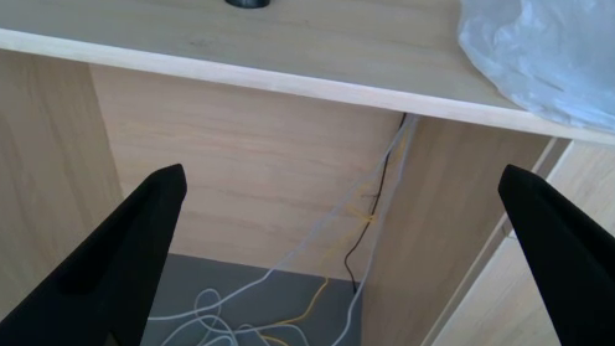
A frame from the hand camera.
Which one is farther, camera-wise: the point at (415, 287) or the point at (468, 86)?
The point at (415, 287).
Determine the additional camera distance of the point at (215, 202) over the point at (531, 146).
74.5 cm.
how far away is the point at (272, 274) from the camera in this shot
131.6 cm.
